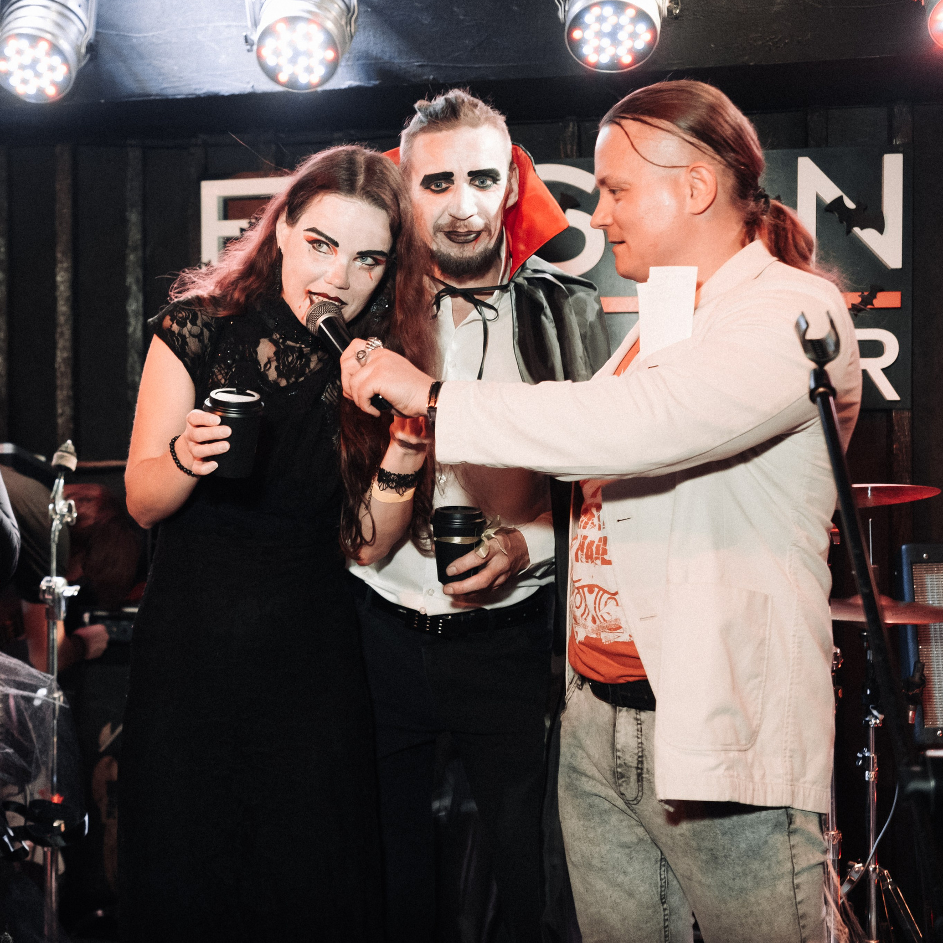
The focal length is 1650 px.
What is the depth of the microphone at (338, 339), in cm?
209.0
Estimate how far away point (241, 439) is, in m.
2.090
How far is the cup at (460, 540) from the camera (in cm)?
237.0
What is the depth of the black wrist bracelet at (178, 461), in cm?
215.0
